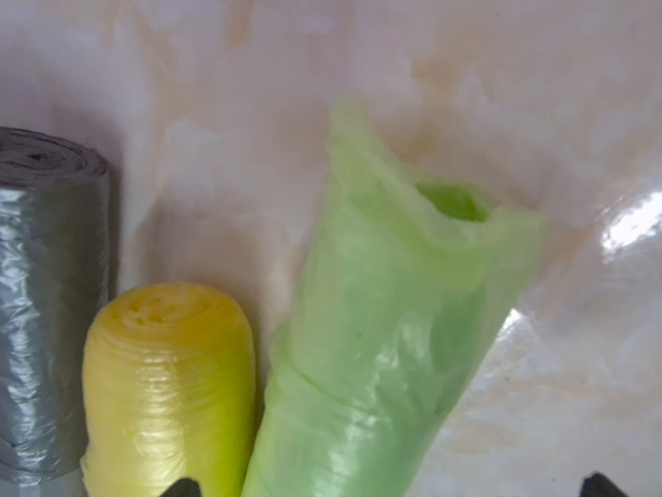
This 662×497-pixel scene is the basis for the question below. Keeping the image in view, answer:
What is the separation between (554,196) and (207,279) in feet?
0.39

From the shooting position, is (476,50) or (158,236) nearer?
(476,50)

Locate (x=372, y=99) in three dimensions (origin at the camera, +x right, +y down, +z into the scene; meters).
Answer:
(0.012, -0.039, 0.116)

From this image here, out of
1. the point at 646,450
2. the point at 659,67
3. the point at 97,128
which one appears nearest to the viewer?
the point at 659,67

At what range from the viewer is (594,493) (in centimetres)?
7.9

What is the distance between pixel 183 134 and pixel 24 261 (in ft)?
0.18

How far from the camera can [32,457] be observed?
16.6cm

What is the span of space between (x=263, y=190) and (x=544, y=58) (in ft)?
0.29

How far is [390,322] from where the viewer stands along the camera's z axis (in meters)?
0.08

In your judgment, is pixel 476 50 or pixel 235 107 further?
pixel 235 107

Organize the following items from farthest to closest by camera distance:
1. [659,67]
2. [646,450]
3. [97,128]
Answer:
[97,128] → [646,450] → [659,67]

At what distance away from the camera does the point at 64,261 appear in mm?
137

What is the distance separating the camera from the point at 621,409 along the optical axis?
119 mm

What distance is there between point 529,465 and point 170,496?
0.385 ft

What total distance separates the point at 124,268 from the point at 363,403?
4.62 inches

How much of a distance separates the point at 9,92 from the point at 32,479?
0.437ft

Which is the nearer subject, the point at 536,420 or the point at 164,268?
the point at 536,420

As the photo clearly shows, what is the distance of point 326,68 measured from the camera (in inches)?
4.65

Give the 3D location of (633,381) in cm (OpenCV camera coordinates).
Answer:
(9.4, 3.8, 11.5)

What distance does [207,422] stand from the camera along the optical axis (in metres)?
0.13

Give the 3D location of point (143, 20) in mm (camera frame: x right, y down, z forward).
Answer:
(-54, -63, 133)

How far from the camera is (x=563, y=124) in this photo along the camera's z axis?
3.97 inches

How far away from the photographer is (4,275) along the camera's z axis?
131 mm
